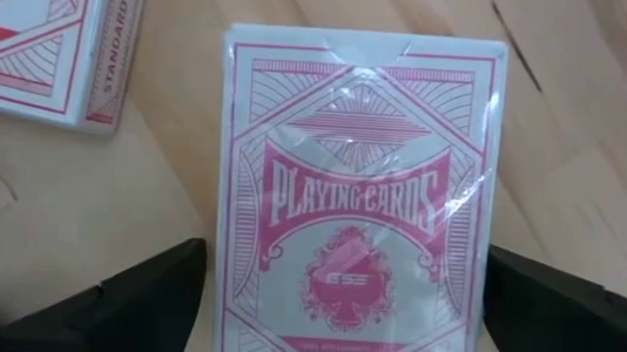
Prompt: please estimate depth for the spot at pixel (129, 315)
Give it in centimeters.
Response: About 6.7 cm.

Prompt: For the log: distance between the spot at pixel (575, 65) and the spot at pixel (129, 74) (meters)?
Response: Somewhere around 0.114 m.

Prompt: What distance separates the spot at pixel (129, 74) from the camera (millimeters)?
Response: It's roughly 97 mm from the lens.

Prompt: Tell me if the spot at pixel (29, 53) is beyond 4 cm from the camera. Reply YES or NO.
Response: YES

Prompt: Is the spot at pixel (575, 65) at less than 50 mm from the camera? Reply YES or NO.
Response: NO

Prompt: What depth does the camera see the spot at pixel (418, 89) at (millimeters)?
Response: Estimated at 87 mm.

